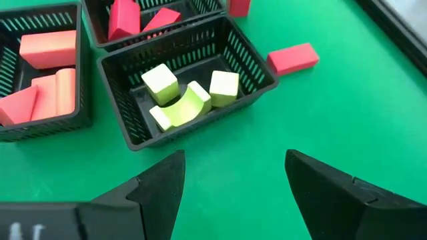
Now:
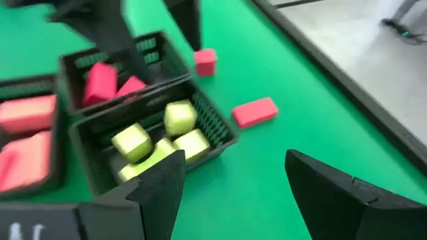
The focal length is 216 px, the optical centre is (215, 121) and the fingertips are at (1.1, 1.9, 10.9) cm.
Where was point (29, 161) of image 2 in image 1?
[56, 97]
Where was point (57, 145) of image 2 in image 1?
[83, 82]
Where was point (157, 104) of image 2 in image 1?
[187, 43]
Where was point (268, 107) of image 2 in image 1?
[308, 54]
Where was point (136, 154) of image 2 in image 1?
[164, 96]
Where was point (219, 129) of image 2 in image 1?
[255, 74]
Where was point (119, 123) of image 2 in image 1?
[147, 61]
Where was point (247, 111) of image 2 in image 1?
[285, 57]
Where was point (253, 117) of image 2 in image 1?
[291, 64]
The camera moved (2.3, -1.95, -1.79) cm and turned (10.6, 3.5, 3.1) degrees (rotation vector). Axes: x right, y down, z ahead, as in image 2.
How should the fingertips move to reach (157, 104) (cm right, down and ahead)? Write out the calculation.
Same point in image 1: (187, 43)
Lens distortion: small
With the camera's turn undone = (187, 43) rotated by (-10.6, -3.5, -3.1) degrees = (172, 87)
Shift in y = 87 - 104 = -17 px
Pixels from centre = 87 - 121 = -34 px
Depth = (focal length * move down - pixels from centre * move ahead) / shift = (216 * (-1.95) - (-34) * (-1.79)) / (-17) = (-421.2 - 60.86) / (-17) = -482.06 / (-17) = 28.4 cm
Right of the camera = (x - centre x) * depth / focal length = (157 - 215) * 28.4 / 216 = -7.6 cm
Down from the camera = (y - centre y) * depth / focal length = (104 - 121) * 28.4 / 216 = -2.2 cm
Offset = (right, down, depth) - fingertips = (-7.6, -2.2, 28.4) - (1.1, 1.9, 10.9) = (-8.7, -4.1, 17.5) cm
Would closing now pinch that exact spot? no
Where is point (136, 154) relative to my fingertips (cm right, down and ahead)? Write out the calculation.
Same point in image 1: (164, 96)
Lens distortion: small
With the camera's turn undone = (164, 96) rotated by (-10.6, -3.5, -3.1) degrees = (150, 139)
Shift in y = 139 - 154 = -15 px
Pixels from centre = 139 - 121 = 18 px
Depth = (focal length * move down - pixels from centre * move ahead) / shift = (216 * (-1.95) - 18 * (-1.79)) / (-15) = (-421.2 - (-32.22)) / (-15) = -388.98 / (-15) = 25.9 cm
Right of the camera = (x - centre x) * depth / focal length = (136 - 215) * 25.9 / 216 = -9.5 cm
Down from the camera = (y - centre y) * depth / focal length = (154 - 121) * 25.9 / 216 = 4.0 cm
Offset = (right, down, depth) - fingertips = (-9.5, 4.0, 25.9) - (1.1, 1.9, 10.9) = (-10.6, 2.1, 15.0) cm
Would closing now pinch that exact spot? no
